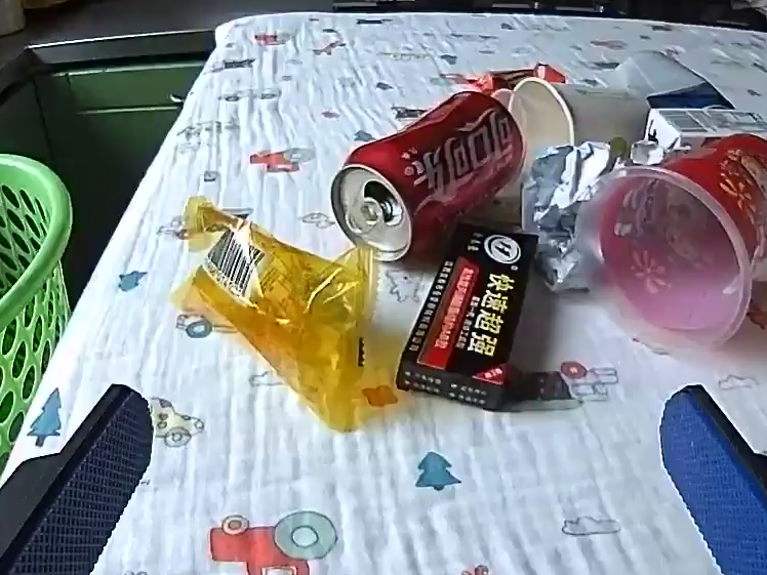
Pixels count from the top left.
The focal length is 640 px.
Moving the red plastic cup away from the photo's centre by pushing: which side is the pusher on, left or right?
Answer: left
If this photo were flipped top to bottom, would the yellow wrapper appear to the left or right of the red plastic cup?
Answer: left
